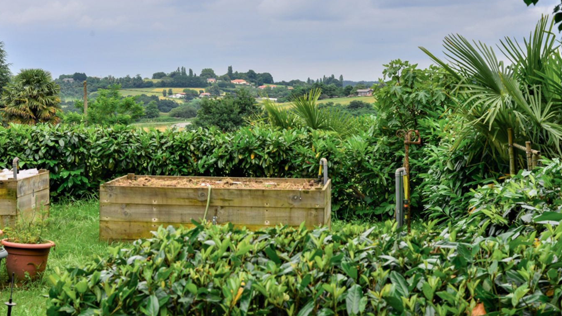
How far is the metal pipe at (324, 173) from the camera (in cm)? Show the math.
Edge pixels: (323, 157), (323, 184)
Real span: about 30.7 cm
Span in pixels = 184 - 157 = 27 px
Focal length: about 560 px
Distance from the camera = focal length * real span / span in pixels = 560 * 30.7 / 27 = 636.7 cm
